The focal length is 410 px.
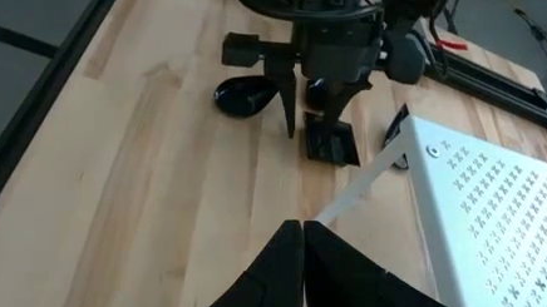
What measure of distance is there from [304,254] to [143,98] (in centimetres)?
34.1

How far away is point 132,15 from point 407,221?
0.373 m

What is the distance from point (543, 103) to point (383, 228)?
1.667 feet

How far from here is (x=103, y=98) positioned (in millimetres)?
372

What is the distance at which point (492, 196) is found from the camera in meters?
0.250

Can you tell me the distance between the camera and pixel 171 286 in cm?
29.4

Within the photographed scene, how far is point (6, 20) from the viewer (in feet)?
4.702

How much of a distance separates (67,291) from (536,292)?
28.1 cm

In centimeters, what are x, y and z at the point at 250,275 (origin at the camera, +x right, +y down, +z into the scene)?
(-0.4, 2.2, 7.3)

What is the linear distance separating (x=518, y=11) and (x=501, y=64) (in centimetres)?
376.5

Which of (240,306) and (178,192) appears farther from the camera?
(178,192)

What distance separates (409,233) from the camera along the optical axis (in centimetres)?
42.4

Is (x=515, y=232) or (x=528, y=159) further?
(x=528, y=159)

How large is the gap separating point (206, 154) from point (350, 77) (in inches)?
5.79

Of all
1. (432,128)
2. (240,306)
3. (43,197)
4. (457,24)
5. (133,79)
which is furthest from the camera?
(457,24)

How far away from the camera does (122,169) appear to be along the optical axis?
1.099 ft

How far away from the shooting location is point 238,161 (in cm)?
39.0

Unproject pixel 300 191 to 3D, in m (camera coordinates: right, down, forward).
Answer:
(0.026, 0.037, 0.399)

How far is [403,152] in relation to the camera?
26.7 centimetres

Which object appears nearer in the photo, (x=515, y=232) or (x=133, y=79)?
(x=515, y=232)

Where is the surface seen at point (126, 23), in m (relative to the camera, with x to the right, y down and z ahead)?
(-0.158, -0.140, 0.445)

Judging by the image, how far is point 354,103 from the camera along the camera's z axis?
52.2cm

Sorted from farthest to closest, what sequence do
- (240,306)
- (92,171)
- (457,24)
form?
(457,24)
(92,171)
(240,306)
